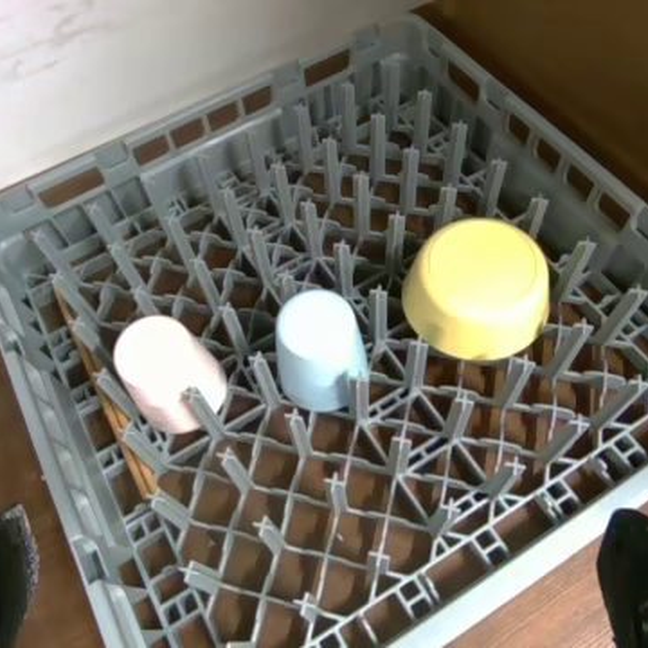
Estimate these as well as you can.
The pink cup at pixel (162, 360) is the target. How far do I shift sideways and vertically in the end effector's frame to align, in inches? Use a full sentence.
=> In the gripper's own frame, pointing the fingers straight at the pink cup at pixel (162, 360) calls for a shift of 4.2 inches to the left and 5.0 inches down.
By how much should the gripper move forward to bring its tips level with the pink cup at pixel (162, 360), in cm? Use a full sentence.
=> The gripper's remaining advance to be level with the pink cup at pixel (162, 360) is 29.5 centimetres.
